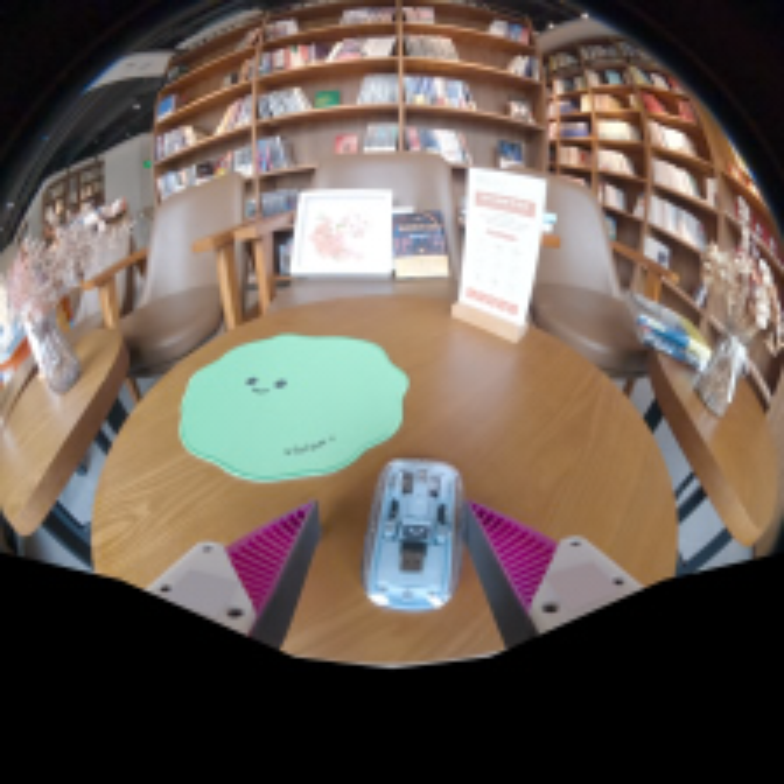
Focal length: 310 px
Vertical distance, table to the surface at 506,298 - 5.0 centimetres
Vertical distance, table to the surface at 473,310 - 1.7 centimetres
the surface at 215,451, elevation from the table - 0.0 centimetres
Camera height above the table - 20.1 centimetres
